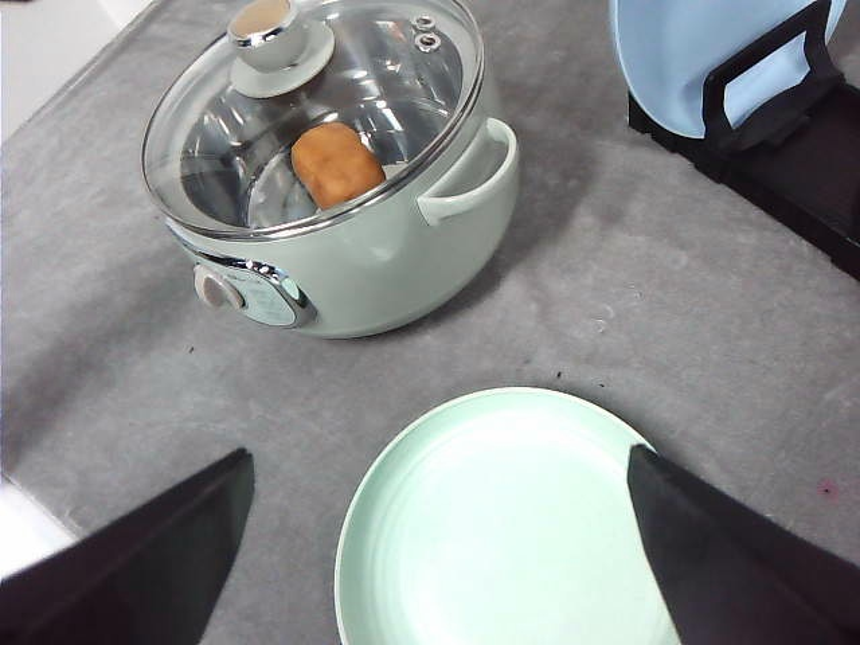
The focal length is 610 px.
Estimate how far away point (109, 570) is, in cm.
7.9
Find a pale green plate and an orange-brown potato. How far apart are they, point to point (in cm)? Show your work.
Pale green plate: pixel (504, 526), depth ≈ 35.3 cm
Orange-brown potato: pixel (337, 164), depth ≈ 42.2 cm
Offset across the image ≈ 25.2 cm
Depth offset = 42.2 - 35.3 = 6.9 cm
Straight-line distance = sqrt(offset across the image^2 + depth offset^2) = sqrt(25.2^2 + 6.9^2) = 26.1 cm
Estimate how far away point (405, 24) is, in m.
0.43
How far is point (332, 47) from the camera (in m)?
0.38
